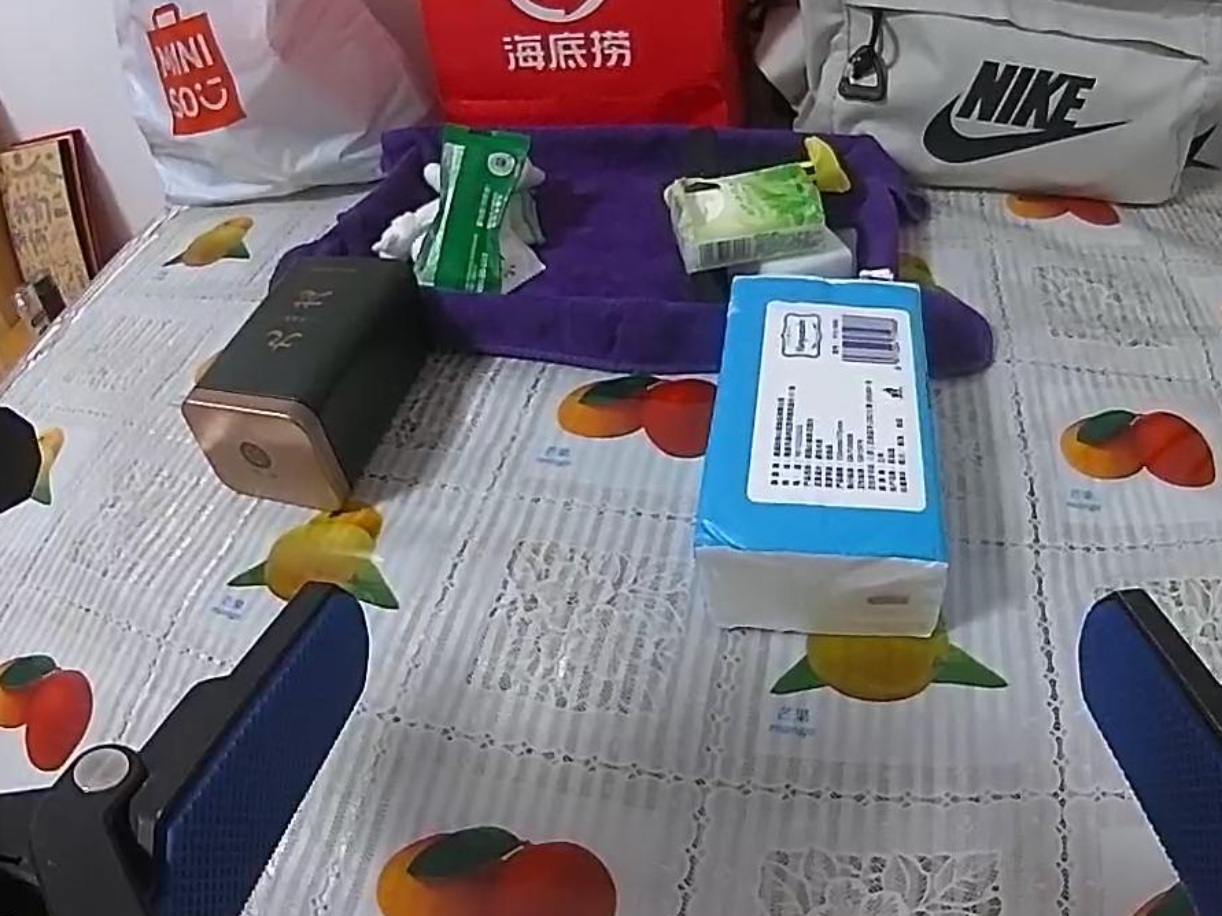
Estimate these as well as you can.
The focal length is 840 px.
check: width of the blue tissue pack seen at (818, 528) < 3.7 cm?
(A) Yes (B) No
B
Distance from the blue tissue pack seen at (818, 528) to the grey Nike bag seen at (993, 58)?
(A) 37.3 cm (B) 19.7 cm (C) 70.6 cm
A
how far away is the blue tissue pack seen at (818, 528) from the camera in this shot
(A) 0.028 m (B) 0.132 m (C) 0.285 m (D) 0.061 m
C
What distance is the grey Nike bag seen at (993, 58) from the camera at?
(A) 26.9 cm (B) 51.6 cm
B
